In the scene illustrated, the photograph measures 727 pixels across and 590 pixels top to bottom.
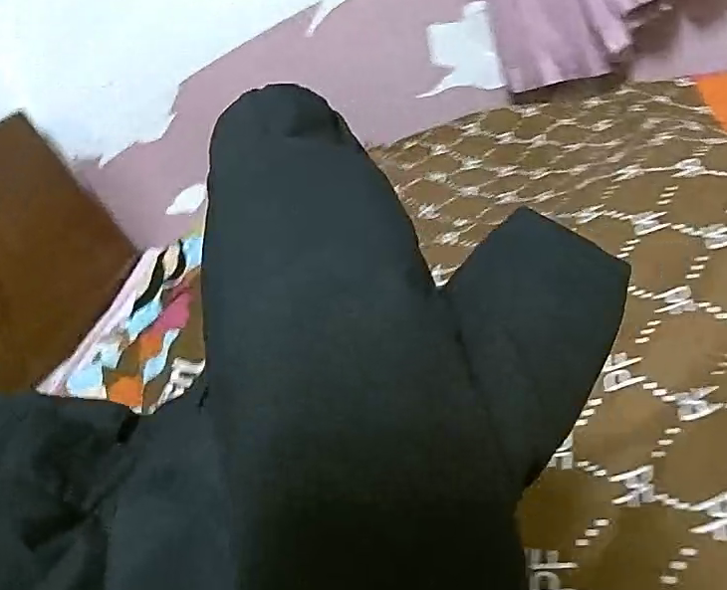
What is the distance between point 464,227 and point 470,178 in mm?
201

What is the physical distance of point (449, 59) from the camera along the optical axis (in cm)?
109.3

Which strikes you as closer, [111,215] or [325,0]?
[325,0]

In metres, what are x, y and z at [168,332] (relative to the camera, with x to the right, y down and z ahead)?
(-0.290, 0.052, 0.881)

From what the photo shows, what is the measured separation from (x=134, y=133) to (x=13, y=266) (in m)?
0.414

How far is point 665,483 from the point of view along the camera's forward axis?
0.312 metres

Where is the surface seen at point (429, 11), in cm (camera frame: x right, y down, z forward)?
(12.0, -53.2, 105.1)

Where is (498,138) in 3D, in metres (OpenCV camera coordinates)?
(0.212, -0.251, 0.937)

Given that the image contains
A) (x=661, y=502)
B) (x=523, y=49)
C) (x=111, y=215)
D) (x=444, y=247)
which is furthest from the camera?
(x=111, y=215)

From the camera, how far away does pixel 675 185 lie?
20.00 inches

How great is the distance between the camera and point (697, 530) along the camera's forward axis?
0.887ft

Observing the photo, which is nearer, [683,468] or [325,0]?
[683,468]

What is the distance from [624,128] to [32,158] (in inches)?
46.80

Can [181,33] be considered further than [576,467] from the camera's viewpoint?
Yes

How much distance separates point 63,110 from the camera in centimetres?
129.8

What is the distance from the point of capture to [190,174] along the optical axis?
134.6 centimetres

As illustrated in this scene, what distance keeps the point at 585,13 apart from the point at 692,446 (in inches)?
32.13

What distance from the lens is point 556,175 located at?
76.2 centimetres

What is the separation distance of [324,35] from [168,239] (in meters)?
0.639

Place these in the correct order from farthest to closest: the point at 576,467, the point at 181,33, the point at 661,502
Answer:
1. the point at 181,33
2. the point at 576,467
3. the point at 661,502

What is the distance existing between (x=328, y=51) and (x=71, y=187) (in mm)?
666

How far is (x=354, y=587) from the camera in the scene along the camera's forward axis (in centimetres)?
7.1

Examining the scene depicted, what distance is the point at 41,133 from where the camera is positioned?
4.151ft
